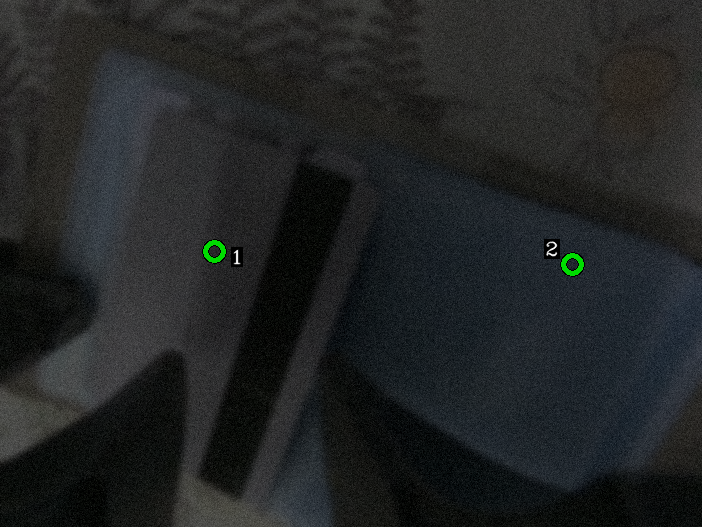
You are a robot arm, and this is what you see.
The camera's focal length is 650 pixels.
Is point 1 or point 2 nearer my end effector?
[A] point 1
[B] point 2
A
